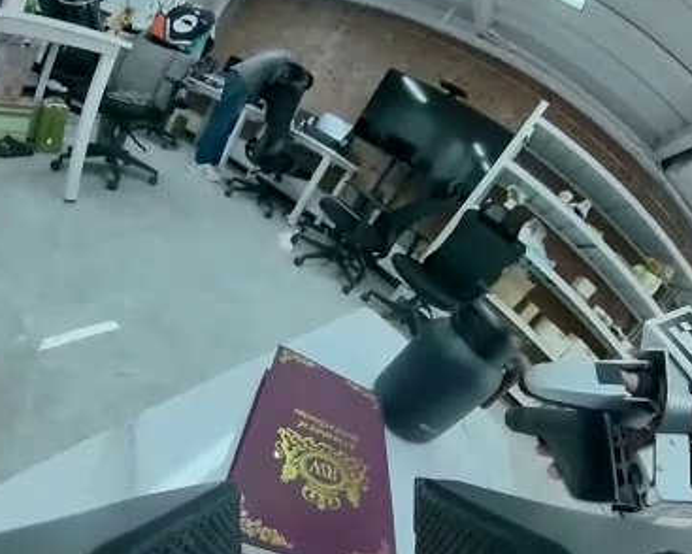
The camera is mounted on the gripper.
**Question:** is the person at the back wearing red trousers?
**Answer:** No, the trousers are blue.

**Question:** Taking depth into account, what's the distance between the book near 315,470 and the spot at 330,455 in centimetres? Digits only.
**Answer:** 2.6

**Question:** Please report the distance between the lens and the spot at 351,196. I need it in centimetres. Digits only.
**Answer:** 304.7

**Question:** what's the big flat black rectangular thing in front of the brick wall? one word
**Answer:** screen

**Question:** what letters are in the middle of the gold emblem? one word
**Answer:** RW

